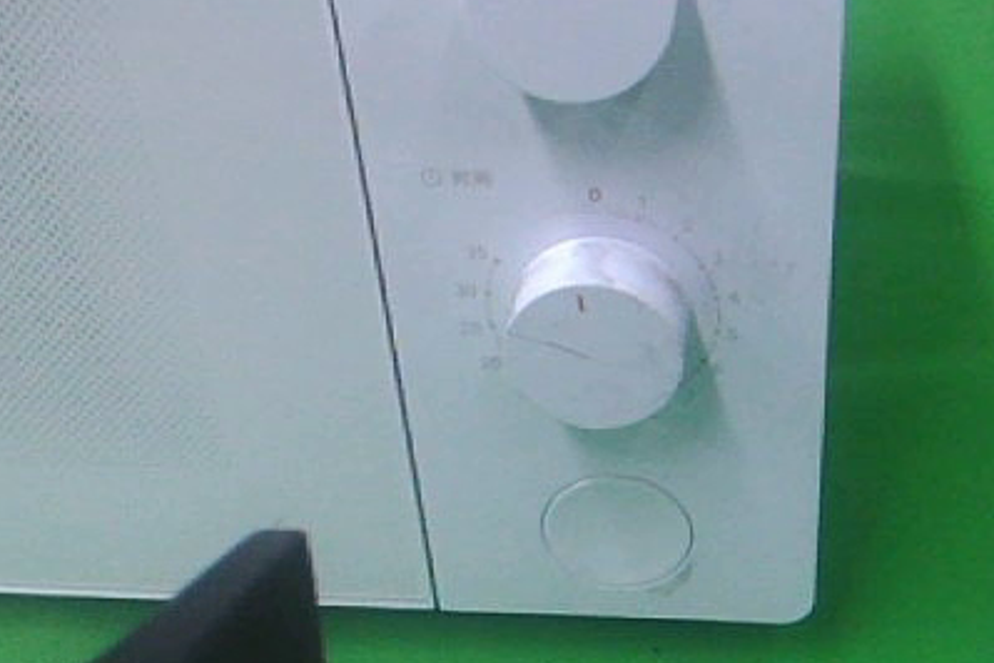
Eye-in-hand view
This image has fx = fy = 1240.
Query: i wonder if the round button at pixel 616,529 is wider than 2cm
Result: yep
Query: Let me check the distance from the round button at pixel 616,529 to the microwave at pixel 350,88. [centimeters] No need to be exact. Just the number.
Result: 12
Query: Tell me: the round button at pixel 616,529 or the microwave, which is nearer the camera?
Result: microwave
